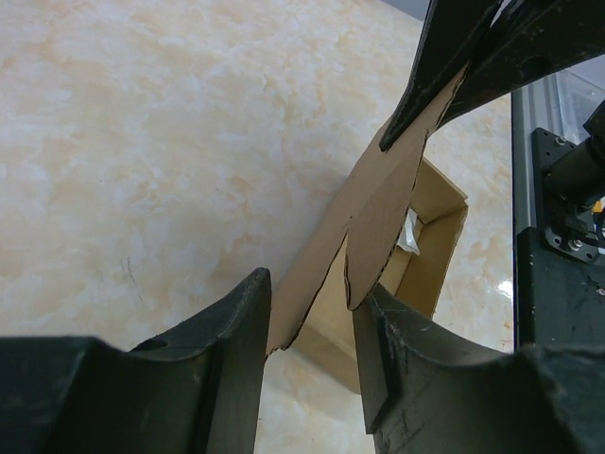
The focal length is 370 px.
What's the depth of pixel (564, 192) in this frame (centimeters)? Depth: 41.7 centimeters.
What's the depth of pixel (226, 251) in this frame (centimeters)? Depth: 28.5 centimeters.
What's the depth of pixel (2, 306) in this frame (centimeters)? Depth: 22.3 centimeters.
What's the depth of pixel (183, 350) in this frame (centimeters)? Depth: 6.6 centimeters.
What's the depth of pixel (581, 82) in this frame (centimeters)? Depth: 61.3 centimeters.
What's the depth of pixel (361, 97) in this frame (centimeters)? Depth: 42.8 centimeters.
